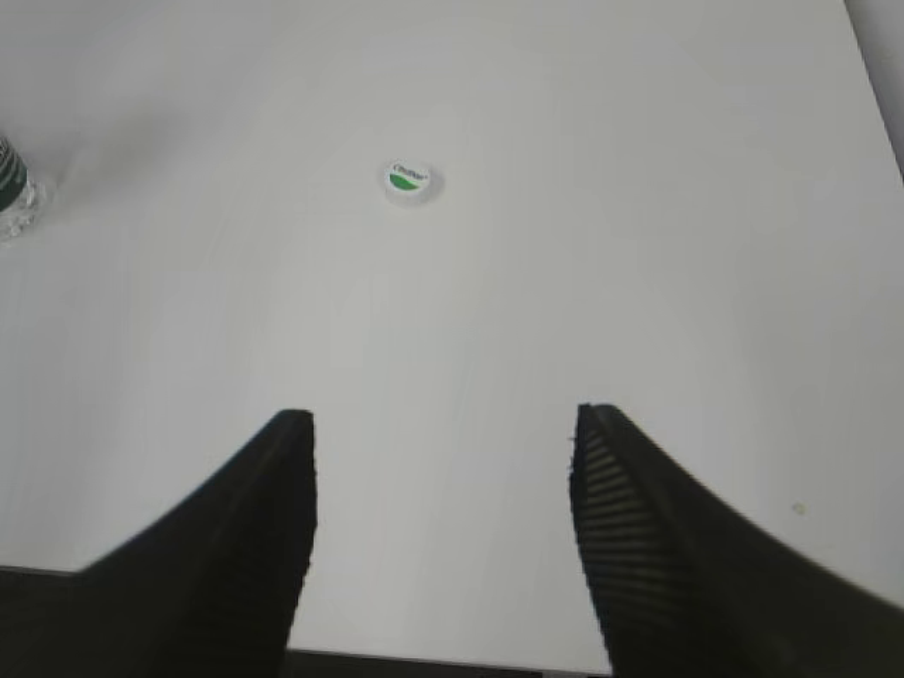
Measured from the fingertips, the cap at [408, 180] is 35 cm away.
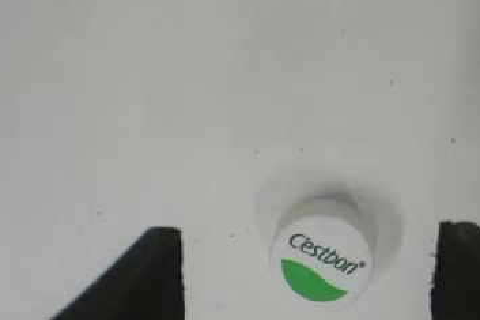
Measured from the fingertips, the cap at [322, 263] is 3 cm away.
